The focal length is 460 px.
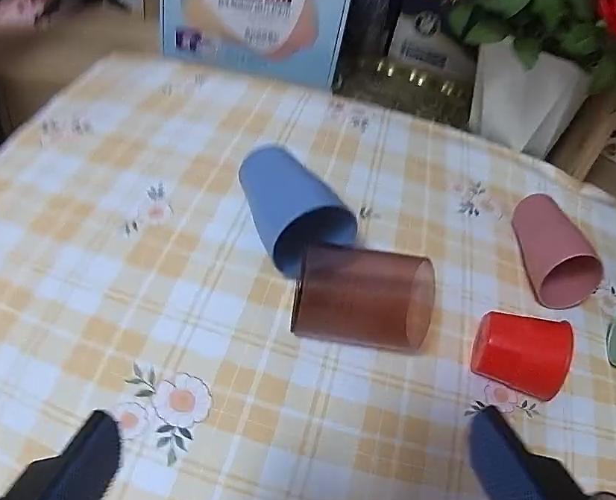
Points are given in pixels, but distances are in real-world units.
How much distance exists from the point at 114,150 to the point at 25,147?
0.358 feet

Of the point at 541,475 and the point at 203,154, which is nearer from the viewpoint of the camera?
the point at 541,475

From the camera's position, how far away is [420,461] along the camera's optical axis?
11.16 inches

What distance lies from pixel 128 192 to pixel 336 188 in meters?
0.20

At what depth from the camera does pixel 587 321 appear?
0.40m

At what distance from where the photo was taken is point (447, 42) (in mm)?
721

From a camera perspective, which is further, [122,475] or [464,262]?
[464,262]

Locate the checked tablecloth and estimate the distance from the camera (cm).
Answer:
(71, 264), 34.1 cm

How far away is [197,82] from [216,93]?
1.55 inches

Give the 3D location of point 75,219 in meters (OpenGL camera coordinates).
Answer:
(-0.206, 0.030, -0.373)

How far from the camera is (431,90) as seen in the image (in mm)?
709

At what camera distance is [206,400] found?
0.946 feet

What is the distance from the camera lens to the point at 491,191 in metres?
0.51

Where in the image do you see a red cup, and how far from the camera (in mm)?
[521,355], 300 mm

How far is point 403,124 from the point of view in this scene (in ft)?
1.85

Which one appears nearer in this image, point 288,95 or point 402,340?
point 402,340

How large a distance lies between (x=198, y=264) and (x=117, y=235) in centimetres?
7.8

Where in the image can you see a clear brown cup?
[361, 305]

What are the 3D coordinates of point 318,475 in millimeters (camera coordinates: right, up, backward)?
(7, -143, -268)

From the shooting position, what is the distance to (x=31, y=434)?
24.5cm

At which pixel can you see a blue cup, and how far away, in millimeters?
(291, 217), 322 millimeters
